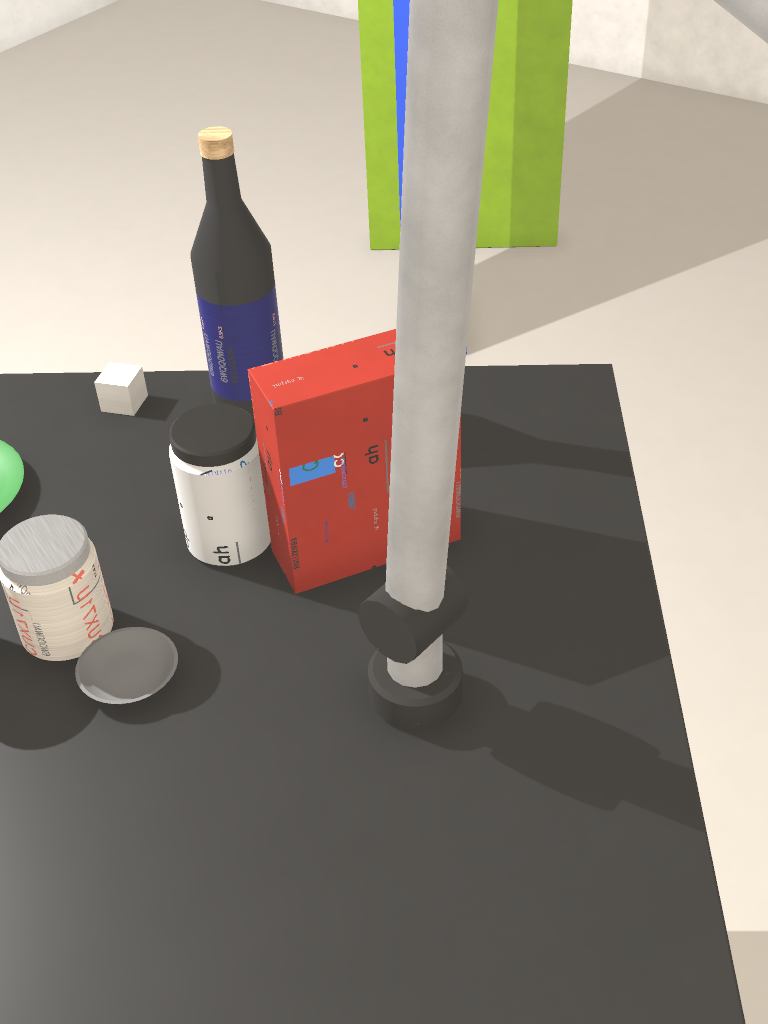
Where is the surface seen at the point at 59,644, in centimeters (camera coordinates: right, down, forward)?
(-26.4, 10.8, 98.8)

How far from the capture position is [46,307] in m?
3.11

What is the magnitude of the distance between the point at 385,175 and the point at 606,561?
2.25 metres

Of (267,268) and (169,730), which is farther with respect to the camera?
(267,268)

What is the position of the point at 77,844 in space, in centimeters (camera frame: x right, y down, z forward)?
(-22.1, 23.9, 87.4)

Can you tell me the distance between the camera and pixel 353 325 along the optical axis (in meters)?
2.99

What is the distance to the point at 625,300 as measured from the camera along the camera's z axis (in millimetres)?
3028

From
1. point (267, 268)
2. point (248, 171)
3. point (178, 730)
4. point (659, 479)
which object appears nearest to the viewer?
point (178, 730)

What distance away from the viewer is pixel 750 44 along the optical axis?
379.8 centimetres

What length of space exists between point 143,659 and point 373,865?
0.27 metres

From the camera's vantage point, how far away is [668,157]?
142.34 inches

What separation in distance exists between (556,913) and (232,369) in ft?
1.99

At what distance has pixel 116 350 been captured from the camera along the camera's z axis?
2945mm

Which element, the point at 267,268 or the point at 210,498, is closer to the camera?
the point at 210,498

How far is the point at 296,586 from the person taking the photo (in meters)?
1.05

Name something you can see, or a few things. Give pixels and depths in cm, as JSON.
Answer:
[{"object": "bottle", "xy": [232, 278], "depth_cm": 111.5}, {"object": "cube", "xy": [121, 388], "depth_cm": 124.2}]

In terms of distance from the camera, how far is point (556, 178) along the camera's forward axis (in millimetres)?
3111

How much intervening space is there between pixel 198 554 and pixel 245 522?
6.0cm
